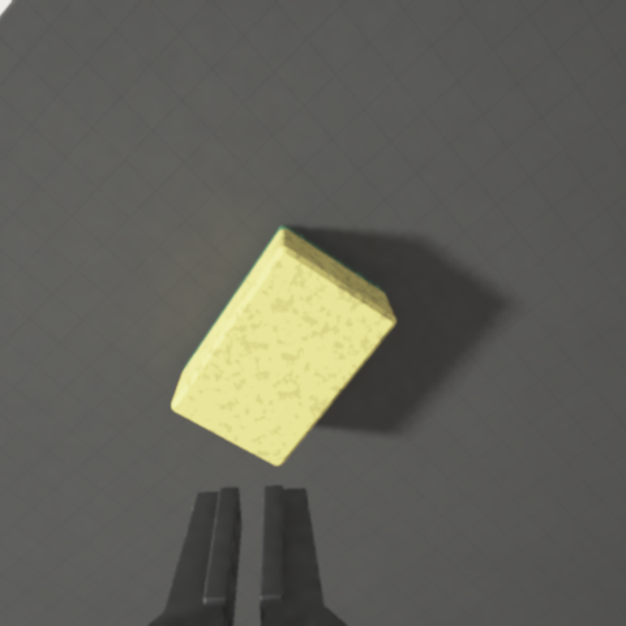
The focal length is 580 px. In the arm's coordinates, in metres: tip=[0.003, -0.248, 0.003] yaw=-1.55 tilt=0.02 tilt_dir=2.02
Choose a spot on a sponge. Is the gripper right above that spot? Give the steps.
Sponge: pixel (283, 347)
Spot straight below the gripper: (266, 333)
Error right in the image ≈ 0.006 m
Error up in the image ≈ -0.006 m
Image right, in the arm's axes = (cos(yaw), sin(yaw)) = (cos(-1.55), sin(-1.55)) = (0.021, -1.000)
Image up, in the arm's axes = (-sin(yaw), cos(yaw)) = (1.000, 0.021)
Move = error right × image right + error up × image up = 0.006 × (0.021, -1.000) + (-0.006) × (1.000, 0.021) = (-0.006, -0.006) m
Goal = tip + move = (0.003, -0.248) + (-0.006, -0.006) = (-0.003, -0.254) m
Length of the move = √((-0.006)² + (-0.006)²) = 0.008 m
Lined up (within 0.02 m)? 0.008 < 0.02, so yes
